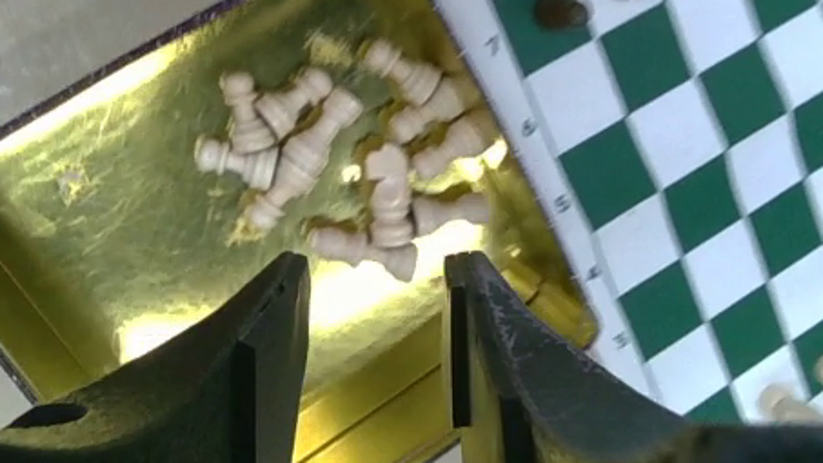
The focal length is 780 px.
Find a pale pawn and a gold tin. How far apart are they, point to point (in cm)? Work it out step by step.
Pale pawn: at (220, 162), depth ≈ 27.5 cm
Gold tin: at (77, 238), depth ≈ 27.5 cm
Difference in the image plane ≈ 5.8 cm
Depth difference = 27.5 - 27.5 = 0.0 cm
Distance = √(difference in the image plane² + depth difference²) = √(5.8² + 0.0²) = 5.8 cm
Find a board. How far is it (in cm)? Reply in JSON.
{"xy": [787, 131], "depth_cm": 36.0}
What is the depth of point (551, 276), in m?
0.313
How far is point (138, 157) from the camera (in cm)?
27.7
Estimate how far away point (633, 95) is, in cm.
33.4
